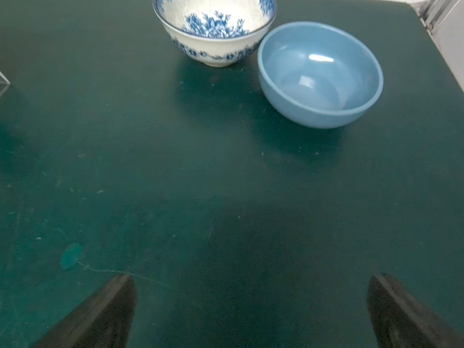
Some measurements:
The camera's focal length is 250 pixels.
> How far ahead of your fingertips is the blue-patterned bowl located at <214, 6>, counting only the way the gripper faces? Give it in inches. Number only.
10.3
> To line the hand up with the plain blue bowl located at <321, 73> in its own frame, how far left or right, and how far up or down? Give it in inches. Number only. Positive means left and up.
-3.2, 1.4
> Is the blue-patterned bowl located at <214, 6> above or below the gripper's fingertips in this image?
above
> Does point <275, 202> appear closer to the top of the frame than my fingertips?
yes
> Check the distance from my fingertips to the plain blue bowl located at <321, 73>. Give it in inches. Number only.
9.3
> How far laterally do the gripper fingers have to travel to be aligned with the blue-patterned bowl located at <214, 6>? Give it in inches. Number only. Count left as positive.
1.6
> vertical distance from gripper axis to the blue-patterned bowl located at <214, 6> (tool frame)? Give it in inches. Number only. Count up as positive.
3.9
